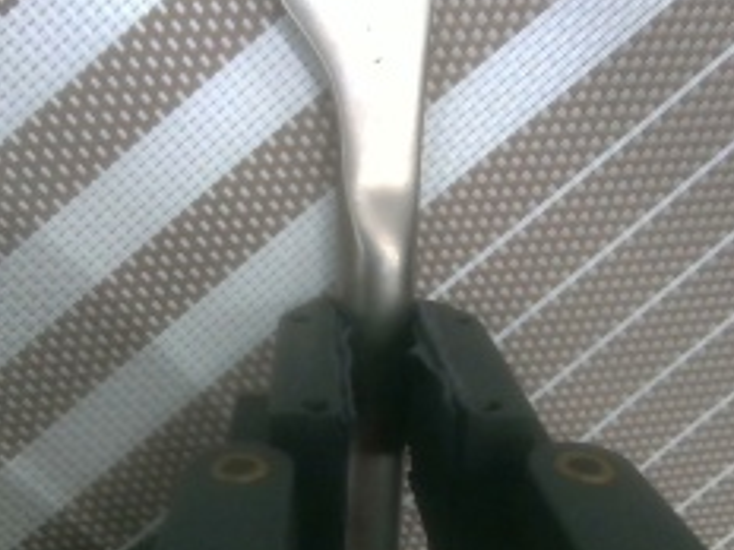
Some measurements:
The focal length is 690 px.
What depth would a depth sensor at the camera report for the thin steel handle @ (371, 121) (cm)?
around 8.4 cm

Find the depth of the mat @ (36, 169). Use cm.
around 10.0 cm

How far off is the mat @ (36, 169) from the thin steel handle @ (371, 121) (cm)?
around 5.2 cm

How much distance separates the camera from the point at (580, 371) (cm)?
around 13.1 cm

